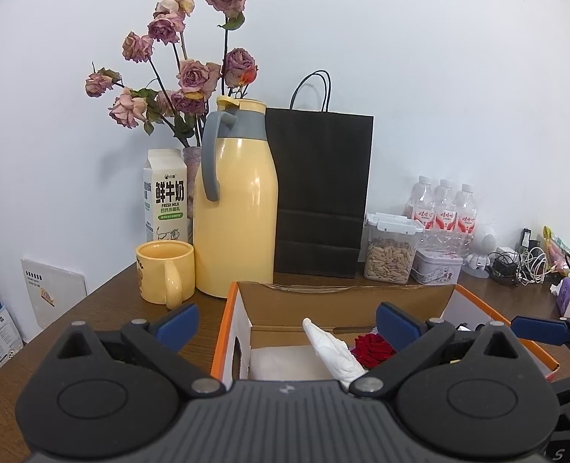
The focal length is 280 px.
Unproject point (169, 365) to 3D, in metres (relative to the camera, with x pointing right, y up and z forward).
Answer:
(-0.032, -0.037, 0.065)

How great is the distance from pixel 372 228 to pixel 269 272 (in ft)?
0.710

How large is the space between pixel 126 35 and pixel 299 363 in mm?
898

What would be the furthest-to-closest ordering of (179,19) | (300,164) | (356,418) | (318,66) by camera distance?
(318,66) > (300,164) > (179,19) > (356,418)

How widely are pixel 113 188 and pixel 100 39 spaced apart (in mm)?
495

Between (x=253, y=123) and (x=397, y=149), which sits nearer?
(x=253, y=123)

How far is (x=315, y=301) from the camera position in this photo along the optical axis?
13.68 inches

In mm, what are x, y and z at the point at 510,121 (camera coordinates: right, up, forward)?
(637, 317, 549)

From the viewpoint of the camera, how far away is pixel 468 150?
584 millimetres

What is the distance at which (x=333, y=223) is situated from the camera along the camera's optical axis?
53.8 centimetres

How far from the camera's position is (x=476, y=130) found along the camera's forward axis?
56.9 cm

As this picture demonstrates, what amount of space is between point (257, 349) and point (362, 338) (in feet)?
0.385

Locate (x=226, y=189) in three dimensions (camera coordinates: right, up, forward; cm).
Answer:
(-8.4, 6.1, 38.7)

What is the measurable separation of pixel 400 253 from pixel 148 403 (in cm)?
54.0

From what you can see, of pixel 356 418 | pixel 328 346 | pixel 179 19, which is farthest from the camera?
pixel 179 19

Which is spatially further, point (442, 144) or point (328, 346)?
point (442, 144)

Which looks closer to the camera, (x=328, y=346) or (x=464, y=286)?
(x=328, y=346)

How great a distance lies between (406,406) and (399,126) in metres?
0.660

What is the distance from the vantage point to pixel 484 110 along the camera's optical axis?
55.3 centimetres

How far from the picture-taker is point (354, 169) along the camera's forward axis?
1.671 ft

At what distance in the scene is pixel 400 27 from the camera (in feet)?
1.711

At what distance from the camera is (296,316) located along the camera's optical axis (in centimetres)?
35.2

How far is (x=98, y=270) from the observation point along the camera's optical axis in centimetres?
73.1
